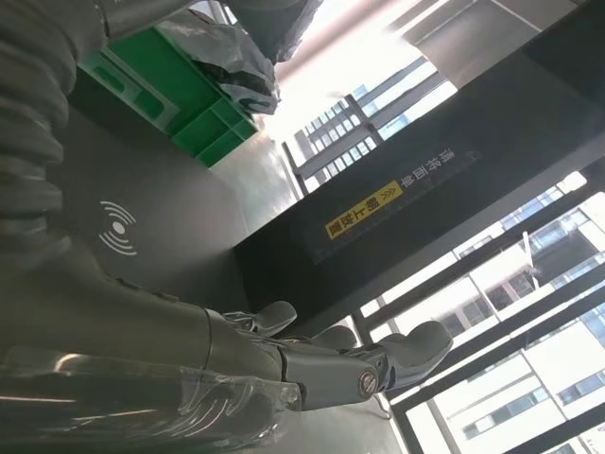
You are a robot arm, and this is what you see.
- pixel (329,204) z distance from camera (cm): 45
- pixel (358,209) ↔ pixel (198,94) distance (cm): 30
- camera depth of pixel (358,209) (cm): 43
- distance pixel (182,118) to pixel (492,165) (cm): 43
